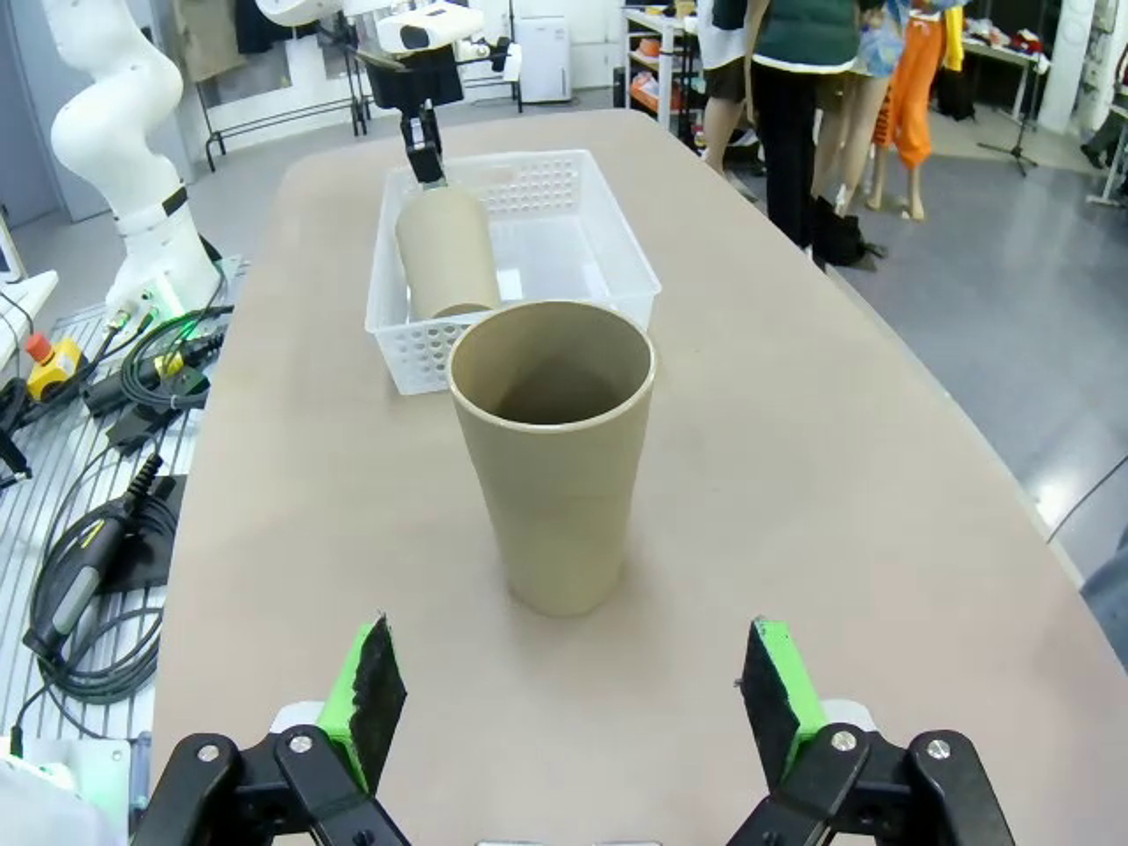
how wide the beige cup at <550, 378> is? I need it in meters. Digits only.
0.074
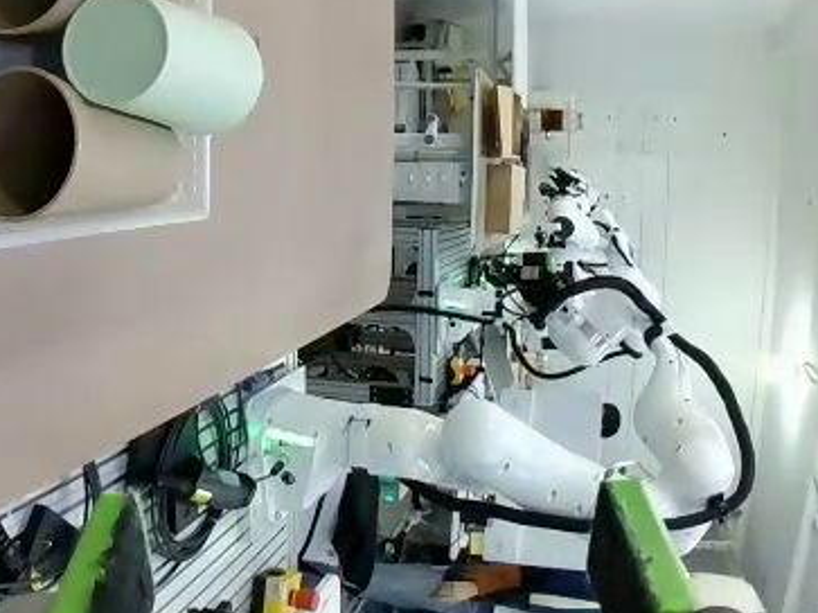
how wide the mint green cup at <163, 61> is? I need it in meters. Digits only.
0.068
